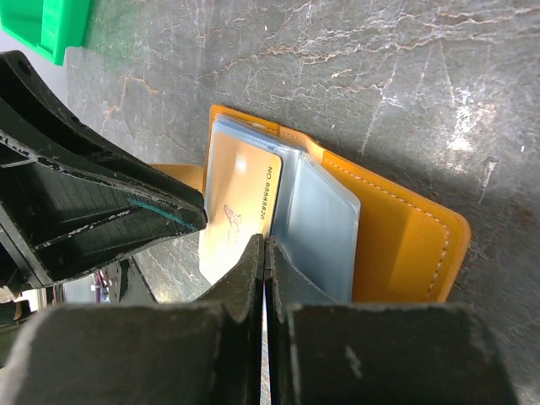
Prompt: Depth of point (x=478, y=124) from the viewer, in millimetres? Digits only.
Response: 94

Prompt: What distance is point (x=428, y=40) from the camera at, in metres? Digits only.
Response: 0.101

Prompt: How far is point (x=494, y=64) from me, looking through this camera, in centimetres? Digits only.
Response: 8.9

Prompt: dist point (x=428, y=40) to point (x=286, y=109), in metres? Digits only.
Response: 0.065

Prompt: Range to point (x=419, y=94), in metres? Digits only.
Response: 0.105

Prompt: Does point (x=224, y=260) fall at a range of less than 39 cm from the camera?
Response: yep

